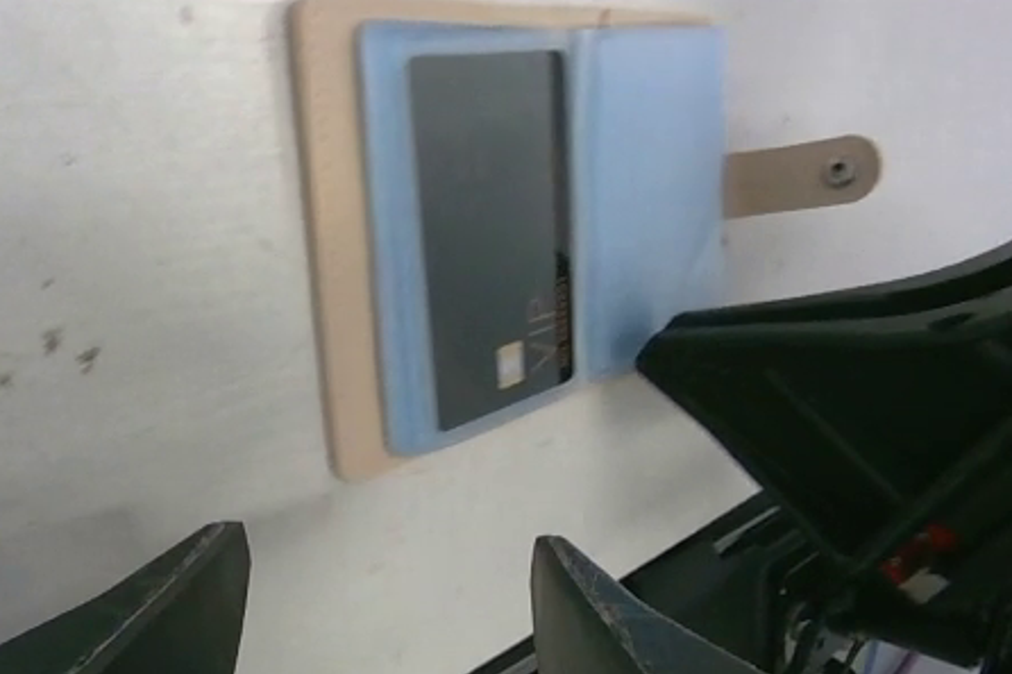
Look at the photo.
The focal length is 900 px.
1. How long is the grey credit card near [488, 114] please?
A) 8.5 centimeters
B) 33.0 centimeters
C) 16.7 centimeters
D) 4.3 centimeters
A
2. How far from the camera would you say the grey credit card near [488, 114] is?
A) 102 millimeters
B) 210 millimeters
B
